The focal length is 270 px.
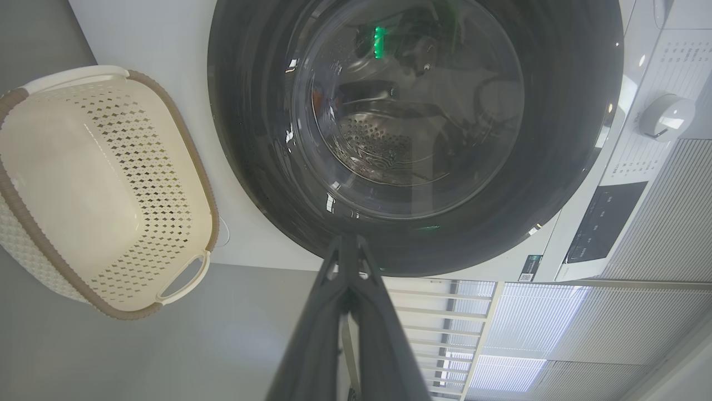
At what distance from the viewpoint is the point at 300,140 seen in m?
0.371

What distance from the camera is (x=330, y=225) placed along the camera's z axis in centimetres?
41.0

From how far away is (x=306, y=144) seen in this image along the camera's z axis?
37.9 centimetres
